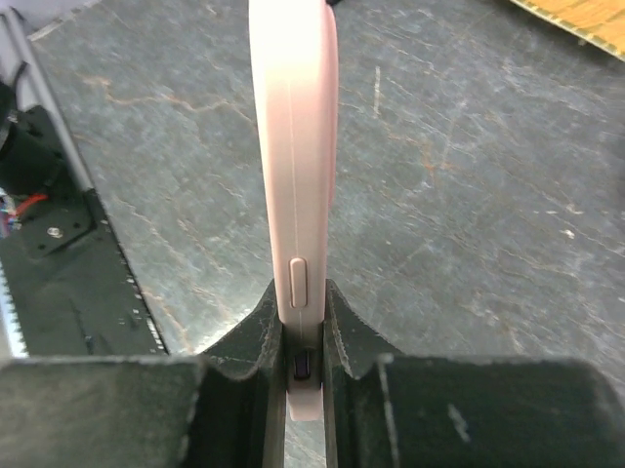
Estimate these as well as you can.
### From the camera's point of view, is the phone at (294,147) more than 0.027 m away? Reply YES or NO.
YES

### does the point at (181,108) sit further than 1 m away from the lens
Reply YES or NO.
NO

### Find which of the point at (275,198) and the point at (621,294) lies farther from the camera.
point at (621,294)

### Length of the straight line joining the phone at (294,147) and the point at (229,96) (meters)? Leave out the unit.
0.409

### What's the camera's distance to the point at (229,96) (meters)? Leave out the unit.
0.434

